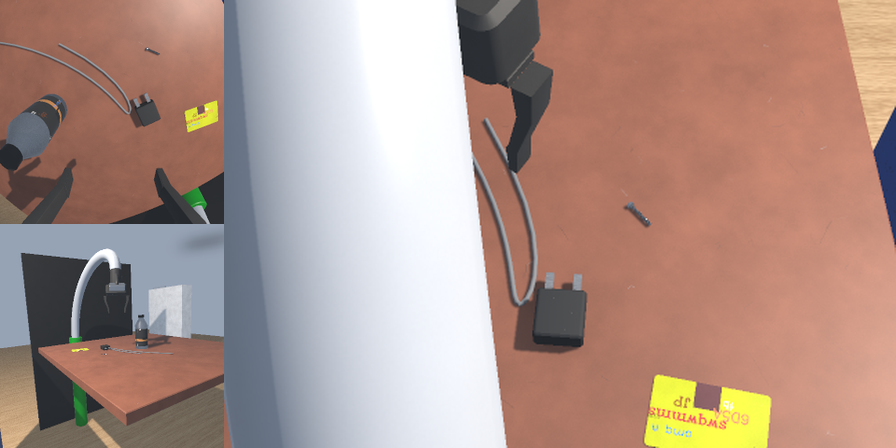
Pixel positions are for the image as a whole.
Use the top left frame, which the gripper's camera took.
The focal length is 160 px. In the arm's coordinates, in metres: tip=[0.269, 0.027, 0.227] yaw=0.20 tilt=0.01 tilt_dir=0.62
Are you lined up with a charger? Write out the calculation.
Charger: pixel (146, 111)
Going straight down, the gripper lands at: (112, 106)
Gap right in the picture ≈ 0.064 m
Gap up in the picture ≈ -0.002 m
Picture right, in the arm's axes = (cos(yaw), sin(yaw)) = (cos(0.20), sin(0.20)) = (0.980, 0.199)
Picture up, in the arm's axes = (-sin(yaw), cos(yaw)) = (-0.199, 0.980)
Move = gap right × picture right + gap up × picture up = 0.064 × (0.980, 0.199) + (-0.002) × (-0.199, 0.980) = (0.063, 0.011) m
Target = tip + move = (0.269, 0.027) + (0.063, 0.011) = (0.332, 0.038) m
Length of the move = √(0.063² + 0.011²) = 0.064 m
Lined up (within 0.02 m)? 0.064 ≥ 0.02, so no
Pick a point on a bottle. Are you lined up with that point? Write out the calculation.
Bottle: pixel (32, 131)
Going straight down, the gripper lands at: (112, 106)
Gap right in the picture ≈ -0.100 m
Gap up in the picture ≈ 0.013 m (as if seen from straight overhead; perspective puts the point's pixel below the landing spot)
Picture right, in the arm's axes = (cos(yaw), sin(yaw)) = (cos(0.20), sin(0.20)) = (0.980, 0.199)
Picture up, in the arm's axes = (-sin(yaw), cos(yaw)) = (-0.199, 0.980)
Move = gap right × picture right + gap up × picture up = -0.100 × (0.980, 0.199) + 0.013 × (-0.199, 0.980) = (-0.101, -0.007) m
Target = tip + move = (0.269, 0.027) + (-0.101, -0.007) = (0.168, 0.020) m
Length of the move = √((-0.101)² + (-0.007)²) = 0.101 m
Lined up (within 0.02 m)? 0.101 ≥ 0.02, so no
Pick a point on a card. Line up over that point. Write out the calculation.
Card: pixel (201, 115)
Going straight down, the gripper lands at: (112, 106)
Gap right in the picture ≈ 0.197 m
Gap up in the picture ≈ -0.014 m
Picture right, in the arm's axes = (cos(yaw), sin(yaw)) = (cos(0.20), sin(0.20)) = (0.980, 0.199)
Picture up, in the arm's axes = (-sin(yaw), cos(yaw)) = (-0.199, 0.980)
Move = gap right × picture right + gap up × picture up = 0.197 × (0.980, 0.199) + (-0.014) × (-0.199, 0.980) = (0.196, 0.025) m
Target = tip + move = (0.269, 0.027) + (0.196, 0.025) = (0.465, 0.052) m
Length of the move = √(0.196² + 0.025²) = 0.198 m
Lined up already (within 0.02 m)? 0.198 ≥ 0.02, so no
